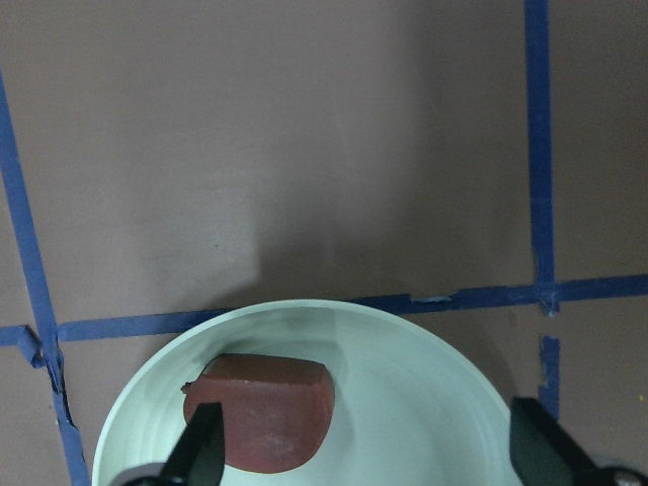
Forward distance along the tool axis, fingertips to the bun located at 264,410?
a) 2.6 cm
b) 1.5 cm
a
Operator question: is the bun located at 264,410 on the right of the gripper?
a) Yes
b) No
b
